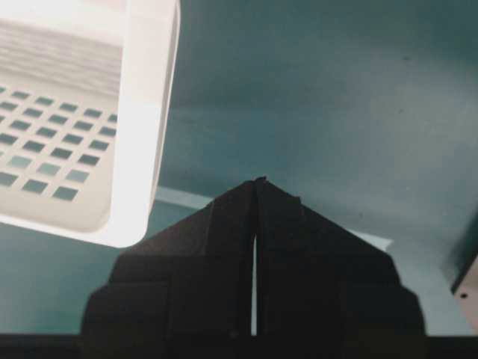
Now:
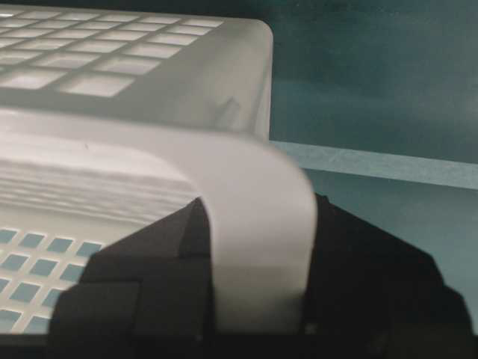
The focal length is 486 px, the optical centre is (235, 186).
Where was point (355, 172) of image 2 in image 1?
[194, 206]
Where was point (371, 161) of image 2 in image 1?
[202, 201]
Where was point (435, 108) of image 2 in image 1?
[234, 177]
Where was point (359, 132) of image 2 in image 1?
[196, 186]
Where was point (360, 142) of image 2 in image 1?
[196, 191]
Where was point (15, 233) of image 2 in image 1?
out of view
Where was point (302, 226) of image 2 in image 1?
[134, 241]
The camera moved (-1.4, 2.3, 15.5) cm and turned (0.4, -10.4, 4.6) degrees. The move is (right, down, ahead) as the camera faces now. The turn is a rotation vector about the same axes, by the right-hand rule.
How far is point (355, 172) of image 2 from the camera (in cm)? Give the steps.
In image 1: (194, 206)
Lens distortion: small
Without the rotation = (194, 206) rotated by (-0.4, 10.4, -4.6) degrees = (284, 209)
Parallax in x = 284 - 355 = -71 px
Pixels from centre = 284 - 235 = 49 px
Depth = (focal length · move right - pixels from centre · move ahead) / parallax = (486 · (-1.4) - 49 · 15.5) / (-71) = (-680.4 - 759.5) / (-71) = -1439.9 / (-71) = 20.3 cm
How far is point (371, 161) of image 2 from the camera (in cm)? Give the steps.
In image 1: (202, 201)
Lens distortion: small
Without the rotation = (202, 201) rotated by (-0.4, 10.4, -4.6) degrees = (292, 204)
Parallax in x = 292 - 371 = -79 px
Pixels from centre = 292 - 235 = 57 px
Depth = (focal length · move right - pixels from centre · move ahead) / parallax = (486 · (-1.4) - 57 · 15.5) / (-79) = (-680.4 - 883.5) / (-79) = -1563.9 / (-79) = 19.8 cm
